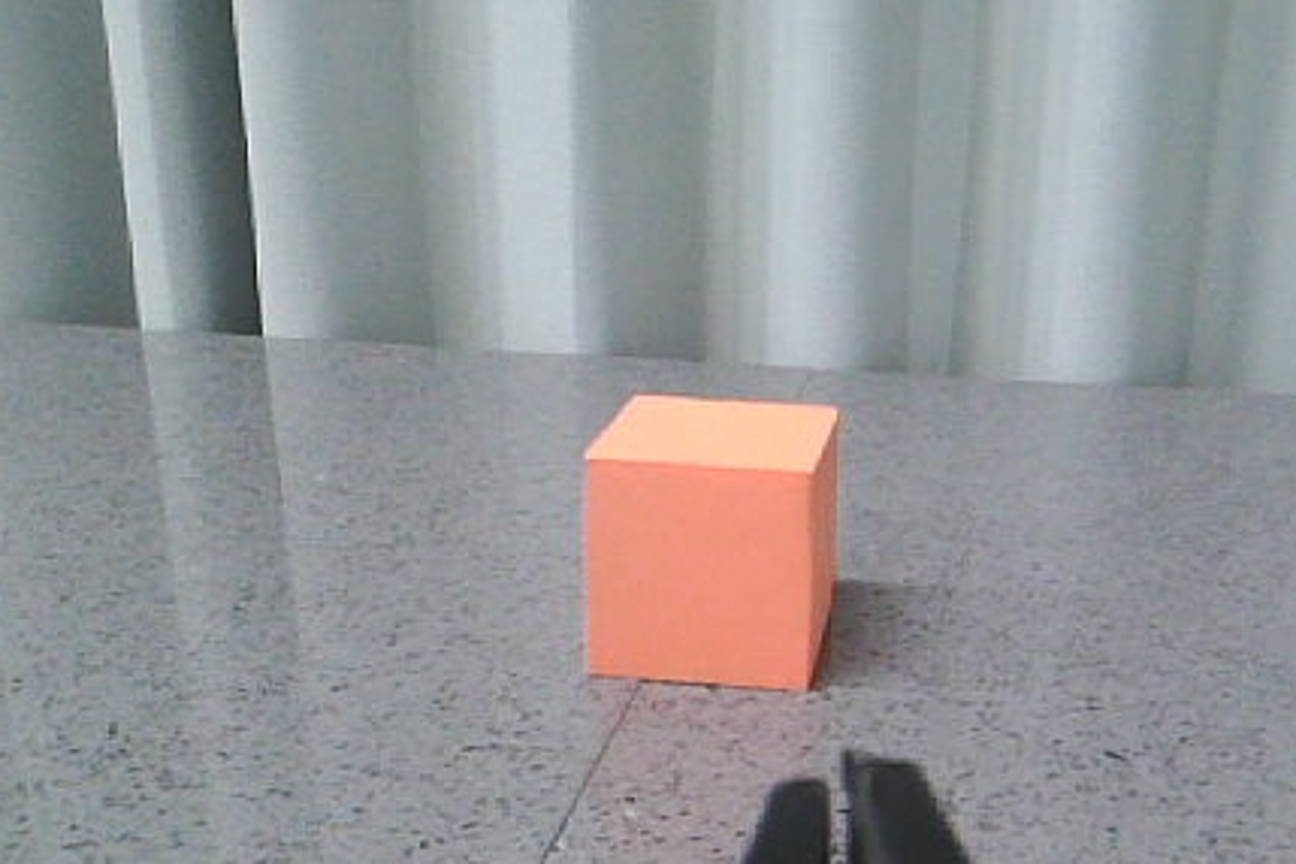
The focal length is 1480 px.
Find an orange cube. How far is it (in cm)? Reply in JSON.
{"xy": [714, 539], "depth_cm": 38.5}
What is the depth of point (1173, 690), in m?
0.401
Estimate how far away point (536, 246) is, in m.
0.726
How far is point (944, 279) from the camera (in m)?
0.729
